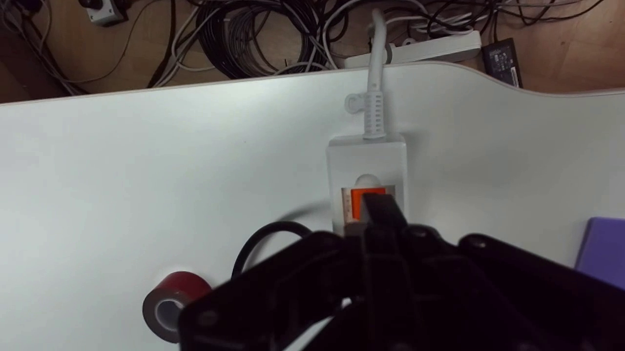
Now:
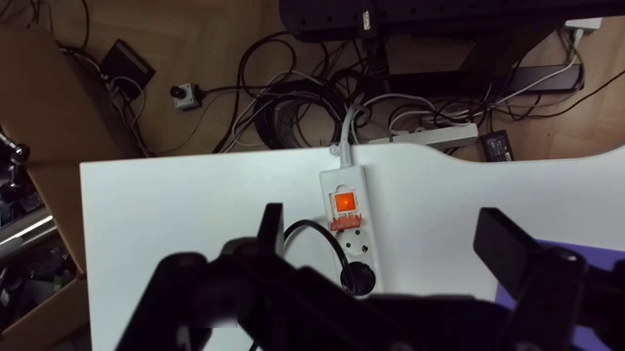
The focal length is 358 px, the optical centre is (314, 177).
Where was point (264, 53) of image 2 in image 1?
out of view
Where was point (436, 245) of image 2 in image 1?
hidden
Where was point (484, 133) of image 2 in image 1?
[486, 43]
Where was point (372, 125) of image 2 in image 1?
[348, 38]
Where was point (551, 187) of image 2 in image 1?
out of view
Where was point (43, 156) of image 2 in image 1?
out of view
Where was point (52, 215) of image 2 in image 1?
out of view
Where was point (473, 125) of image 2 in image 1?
[476, 33]
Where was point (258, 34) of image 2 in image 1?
out of view
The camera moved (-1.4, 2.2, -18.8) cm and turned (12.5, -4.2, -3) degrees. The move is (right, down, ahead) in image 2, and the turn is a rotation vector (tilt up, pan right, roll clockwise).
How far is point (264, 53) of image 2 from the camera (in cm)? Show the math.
Same point in image 1: out of view, so can't triangulate
Depth: about 120.0 cm
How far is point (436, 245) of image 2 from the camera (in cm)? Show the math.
Same point in image 1: hidden, so can't triangulate
Depth: about 42.1 cm
